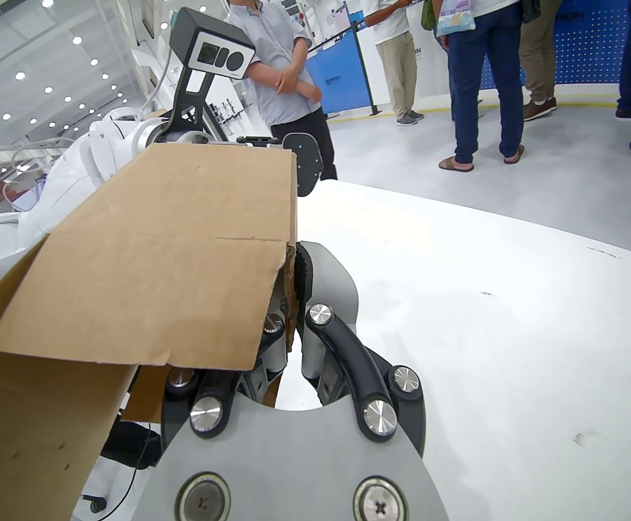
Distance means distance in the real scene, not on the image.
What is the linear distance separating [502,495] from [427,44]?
3.722 meters

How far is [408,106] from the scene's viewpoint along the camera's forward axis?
2680 mm

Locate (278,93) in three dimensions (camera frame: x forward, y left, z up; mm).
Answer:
(1114, 128, 767)

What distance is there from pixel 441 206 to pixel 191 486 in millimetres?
498

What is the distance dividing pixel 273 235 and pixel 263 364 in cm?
4.3

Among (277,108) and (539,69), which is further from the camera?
(539,69)

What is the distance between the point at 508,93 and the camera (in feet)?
4.127

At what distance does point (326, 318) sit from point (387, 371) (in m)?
0.026

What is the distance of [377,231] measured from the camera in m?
0.463

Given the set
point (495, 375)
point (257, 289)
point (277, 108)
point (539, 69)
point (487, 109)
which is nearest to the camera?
point (257, 289)

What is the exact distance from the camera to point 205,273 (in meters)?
0.068

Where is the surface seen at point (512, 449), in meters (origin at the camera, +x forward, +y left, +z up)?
(0.179, -0.174, -0.161)

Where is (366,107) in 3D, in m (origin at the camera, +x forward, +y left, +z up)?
(3.570, -0.932, 2.258)

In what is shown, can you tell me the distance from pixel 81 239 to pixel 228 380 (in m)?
0.062

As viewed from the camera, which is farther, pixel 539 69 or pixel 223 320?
pixel 539 69

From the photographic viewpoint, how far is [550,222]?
3.437 ft

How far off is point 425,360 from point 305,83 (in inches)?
50.80

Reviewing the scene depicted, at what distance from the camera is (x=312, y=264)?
10.1 cm

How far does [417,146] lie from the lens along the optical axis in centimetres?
217.9

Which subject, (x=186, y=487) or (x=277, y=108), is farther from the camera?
(x=277, y=108)

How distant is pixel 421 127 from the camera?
247.5cm

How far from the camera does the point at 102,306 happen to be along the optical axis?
60 millimetres

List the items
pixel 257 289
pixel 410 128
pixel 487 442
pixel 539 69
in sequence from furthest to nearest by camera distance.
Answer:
pixel 410 128 > pixel 539 69 > pixel 487 442 > pixel 257 289
